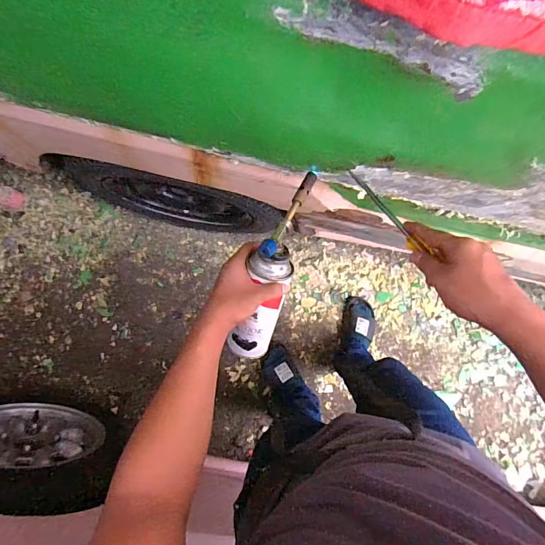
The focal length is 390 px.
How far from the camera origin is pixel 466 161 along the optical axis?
43.6 cm

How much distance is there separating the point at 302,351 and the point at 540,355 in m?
0.98

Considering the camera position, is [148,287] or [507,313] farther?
[148,287]

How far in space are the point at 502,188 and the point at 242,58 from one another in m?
0.35

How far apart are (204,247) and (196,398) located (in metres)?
0.89

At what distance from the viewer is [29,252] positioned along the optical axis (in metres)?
1.20

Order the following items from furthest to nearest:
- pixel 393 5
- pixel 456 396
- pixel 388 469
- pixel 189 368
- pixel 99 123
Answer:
pixel 456 396 → pixel 99 123 → pixel 189 368 → pixel 388 469 → pixel 393 5

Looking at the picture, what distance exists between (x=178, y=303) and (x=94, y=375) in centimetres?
33.9

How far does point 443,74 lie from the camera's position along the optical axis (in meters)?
0.31

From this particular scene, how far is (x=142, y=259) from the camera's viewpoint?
49.08 inches

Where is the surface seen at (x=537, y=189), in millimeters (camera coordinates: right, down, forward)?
(313, -98, 458)

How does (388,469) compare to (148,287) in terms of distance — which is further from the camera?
(148,287)

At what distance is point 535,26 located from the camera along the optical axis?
23.5 cm

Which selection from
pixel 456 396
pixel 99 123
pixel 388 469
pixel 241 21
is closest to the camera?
pixel 241 21

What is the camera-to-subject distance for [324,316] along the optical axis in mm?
1296

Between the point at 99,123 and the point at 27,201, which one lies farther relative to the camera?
the point at 27,201

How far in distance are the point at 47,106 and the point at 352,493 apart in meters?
0.57

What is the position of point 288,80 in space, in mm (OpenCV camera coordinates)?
(15, -176, 355)

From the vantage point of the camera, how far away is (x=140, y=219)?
1257 mm

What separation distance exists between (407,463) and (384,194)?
1.268ft

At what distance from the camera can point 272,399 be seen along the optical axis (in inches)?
48.16

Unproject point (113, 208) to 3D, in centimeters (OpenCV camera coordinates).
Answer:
(-51.1, -20.5, 124.3)

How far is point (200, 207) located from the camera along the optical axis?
1.10 meters
